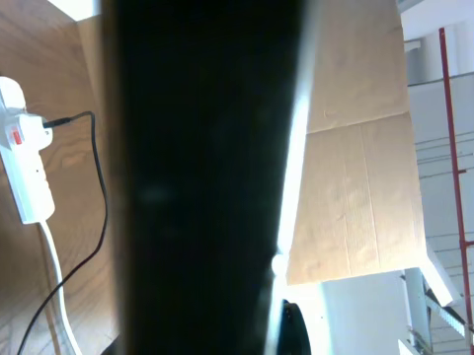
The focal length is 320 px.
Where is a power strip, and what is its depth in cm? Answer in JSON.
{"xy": [23, 136], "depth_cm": 41.1}
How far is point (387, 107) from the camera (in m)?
0.767
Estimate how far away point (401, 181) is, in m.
0.793
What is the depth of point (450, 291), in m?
2.422
